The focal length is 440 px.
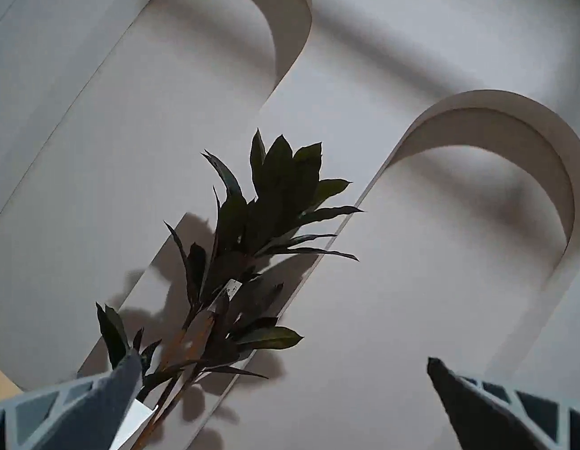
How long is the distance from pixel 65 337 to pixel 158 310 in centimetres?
52.7

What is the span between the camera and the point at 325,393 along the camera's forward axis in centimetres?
166.6

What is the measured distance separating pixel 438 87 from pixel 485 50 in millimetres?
240

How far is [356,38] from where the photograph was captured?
1.63 metres

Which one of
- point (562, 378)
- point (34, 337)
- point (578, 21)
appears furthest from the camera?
point (34, 337)

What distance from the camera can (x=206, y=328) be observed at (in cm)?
143.7

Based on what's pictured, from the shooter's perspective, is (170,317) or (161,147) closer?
(170,317)

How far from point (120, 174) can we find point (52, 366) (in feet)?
2.85

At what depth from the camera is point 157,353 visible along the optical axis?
1.53m

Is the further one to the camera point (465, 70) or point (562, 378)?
point (465, 70)

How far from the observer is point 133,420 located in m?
0.36

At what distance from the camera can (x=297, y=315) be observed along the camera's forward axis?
171.7cm

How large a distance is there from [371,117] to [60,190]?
1343 mm

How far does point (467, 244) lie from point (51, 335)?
1.77m

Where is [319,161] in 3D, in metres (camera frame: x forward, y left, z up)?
(1.245, -0.082, 0.183)

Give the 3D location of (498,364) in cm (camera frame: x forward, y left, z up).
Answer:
(156.9, -79.4, -52.3)

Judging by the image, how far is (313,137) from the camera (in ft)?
5.22

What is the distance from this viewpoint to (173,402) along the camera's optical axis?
58.18 inches

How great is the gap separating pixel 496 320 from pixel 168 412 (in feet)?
4.24

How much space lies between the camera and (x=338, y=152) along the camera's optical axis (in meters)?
1.58

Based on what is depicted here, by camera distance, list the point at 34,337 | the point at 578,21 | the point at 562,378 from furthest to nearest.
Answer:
the point at 34,337 > the point at 578,21 > the point at 562,378

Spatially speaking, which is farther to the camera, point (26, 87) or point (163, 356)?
point (26, 87)

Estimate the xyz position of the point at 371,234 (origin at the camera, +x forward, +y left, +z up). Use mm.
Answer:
(1730, -324, -33)
